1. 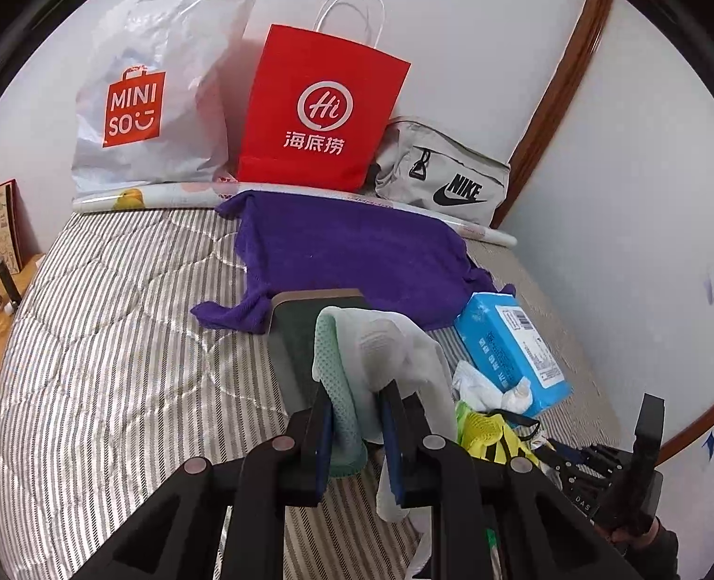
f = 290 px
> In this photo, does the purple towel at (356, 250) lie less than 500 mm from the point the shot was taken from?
Yep
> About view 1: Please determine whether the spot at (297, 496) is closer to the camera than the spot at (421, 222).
Yep
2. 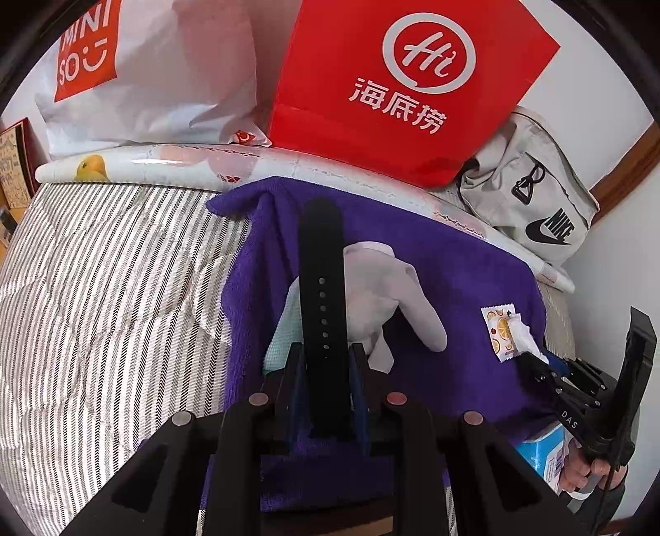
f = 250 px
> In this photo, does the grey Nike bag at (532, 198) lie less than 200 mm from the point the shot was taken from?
Nope
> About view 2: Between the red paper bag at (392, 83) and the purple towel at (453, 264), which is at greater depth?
purple towel
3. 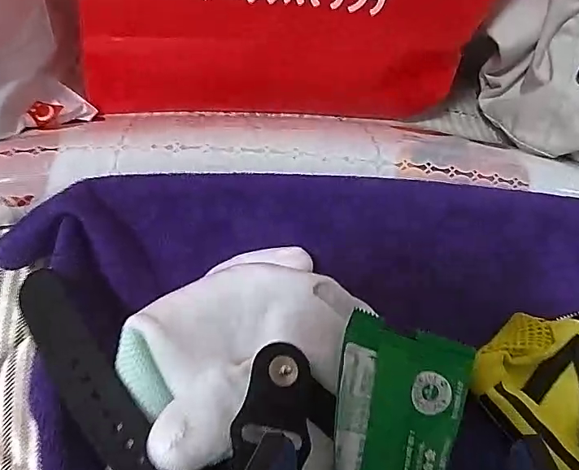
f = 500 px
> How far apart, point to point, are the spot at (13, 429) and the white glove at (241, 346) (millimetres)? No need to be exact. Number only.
105
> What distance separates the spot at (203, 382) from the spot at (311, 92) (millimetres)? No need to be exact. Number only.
192
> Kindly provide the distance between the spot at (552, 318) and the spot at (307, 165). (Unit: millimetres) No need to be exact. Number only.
152
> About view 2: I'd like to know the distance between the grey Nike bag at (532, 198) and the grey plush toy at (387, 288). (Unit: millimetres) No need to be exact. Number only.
277
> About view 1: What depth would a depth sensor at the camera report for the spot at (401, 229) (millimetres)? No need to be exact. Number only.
459
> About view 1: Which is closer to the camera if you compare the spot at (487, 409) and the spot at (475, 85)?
spot at (487, 409)
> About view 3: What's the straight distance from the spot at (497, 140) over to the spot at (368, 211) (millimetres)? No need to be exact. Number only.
165
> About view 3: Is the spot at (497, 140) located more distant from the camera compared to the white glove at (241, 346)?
Yep
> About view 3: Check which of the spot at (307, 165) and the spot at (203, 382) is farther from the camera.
spot at (307, 165)
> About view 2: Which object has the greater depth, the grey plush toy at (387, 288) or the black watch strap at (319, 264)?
grey plush toy
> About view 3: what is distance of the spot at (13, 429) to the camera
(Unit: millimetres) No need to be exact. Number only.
170
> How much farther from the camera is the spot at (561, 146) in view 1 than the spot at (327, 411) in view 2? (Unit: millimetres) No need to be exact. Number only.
486
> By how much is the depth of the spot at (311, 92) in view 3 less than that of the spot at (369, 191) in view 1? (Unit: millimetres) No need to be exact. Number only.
281
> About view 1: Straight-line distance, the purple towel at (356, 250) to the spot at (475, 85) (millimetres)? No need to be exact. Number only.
536
